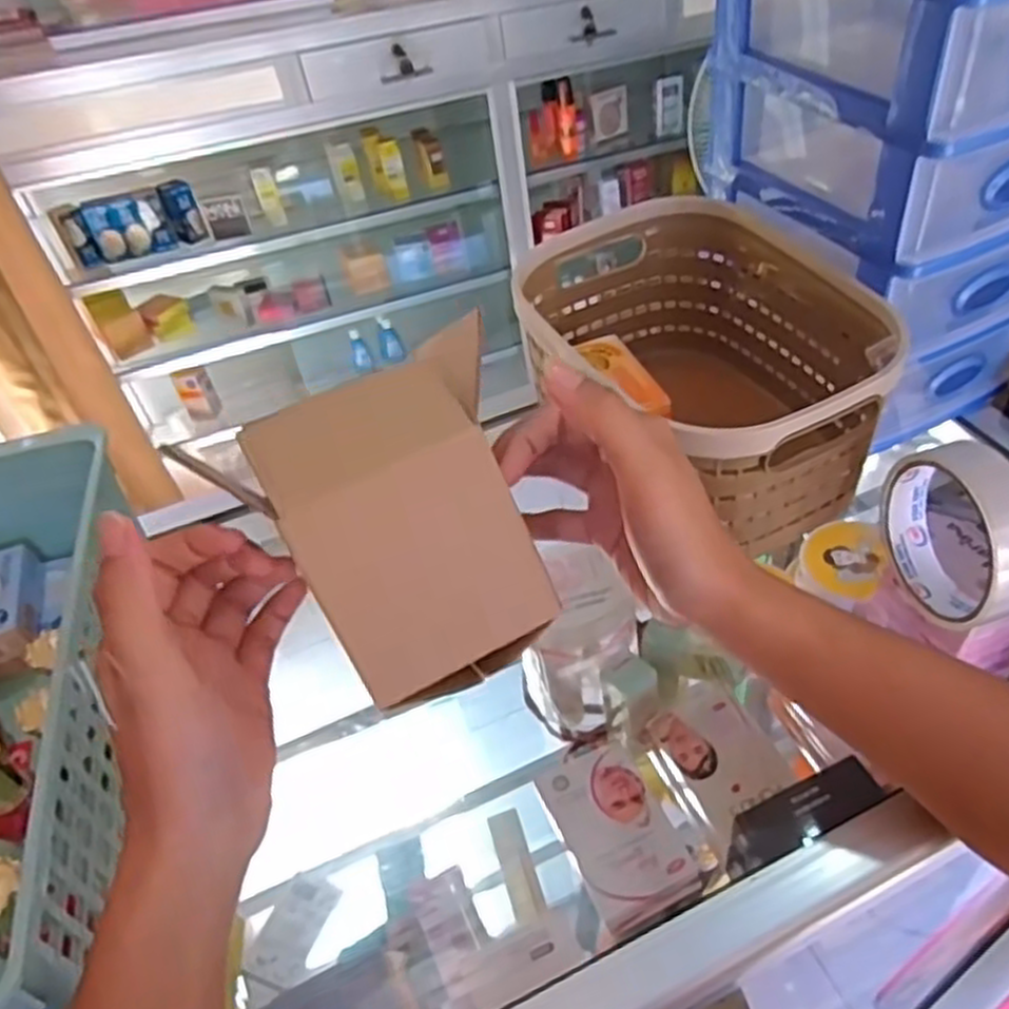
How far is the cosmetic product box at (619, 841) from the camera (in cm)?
57.6
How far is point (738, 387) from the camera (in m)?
0.423
